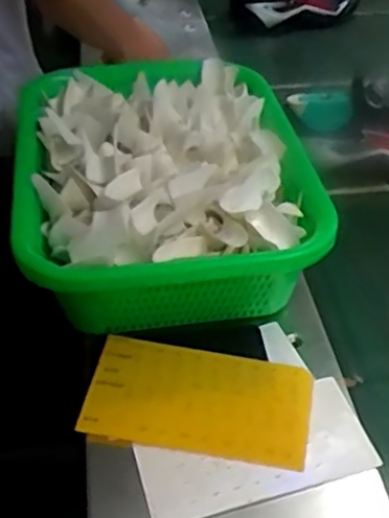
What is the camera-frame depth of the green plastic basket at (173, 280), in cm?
73.8
